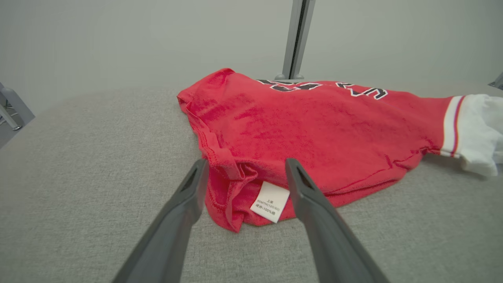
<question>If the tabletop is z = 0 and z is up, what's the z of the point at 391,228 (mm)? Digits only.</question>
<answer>0</answer>
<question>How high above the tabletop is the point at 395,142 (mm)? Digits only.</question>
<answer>23</answer>
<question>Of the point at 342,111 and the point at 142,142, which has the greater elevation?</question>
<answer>point at 342,111</answer>
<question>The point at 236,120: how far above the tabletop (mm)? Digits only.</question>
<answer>40</answer>
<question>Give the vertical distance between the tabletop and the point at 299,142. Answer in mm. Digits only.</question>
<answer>31</answer>
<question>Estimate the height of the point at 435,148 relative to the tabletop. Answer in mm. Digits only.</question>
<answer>24</answer>
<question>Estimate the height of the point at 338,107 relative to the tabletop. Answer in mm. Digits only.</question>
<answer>47</answer>
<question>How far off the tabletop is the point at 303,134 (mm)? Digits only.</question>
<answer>34</answer>
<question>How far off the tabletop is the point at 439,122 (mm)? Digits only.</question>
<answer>37</answer>
